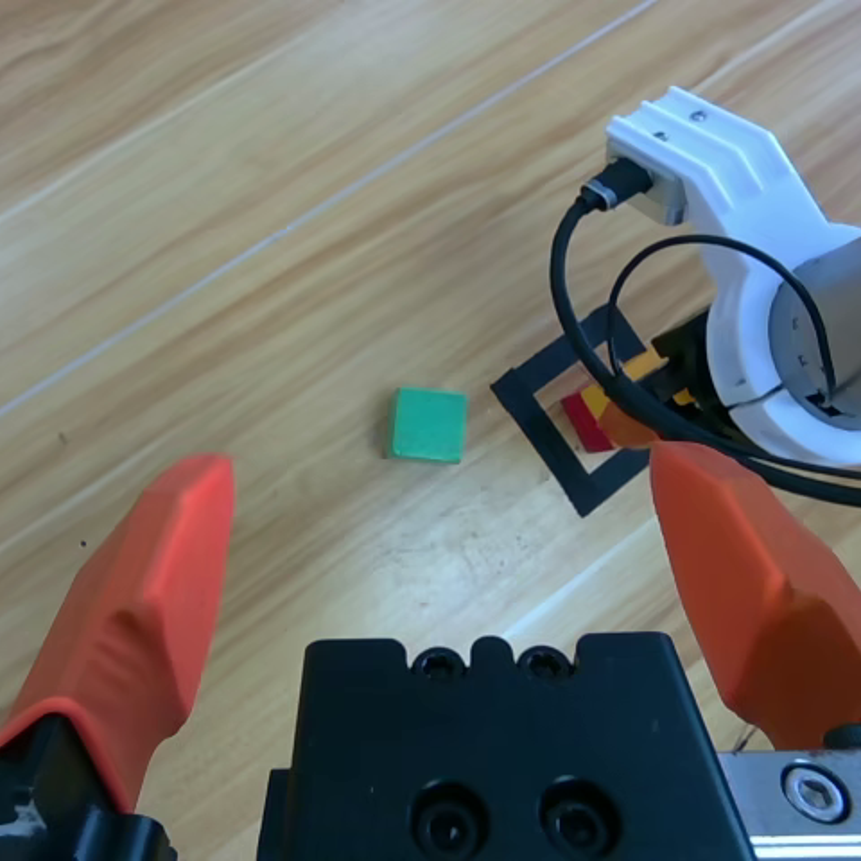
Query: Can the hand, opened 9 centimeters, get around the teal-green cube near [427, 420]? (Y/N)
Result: Y
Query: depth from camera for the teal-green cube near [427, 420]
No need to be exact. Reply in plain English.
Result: About 40 centimeters from the camera.
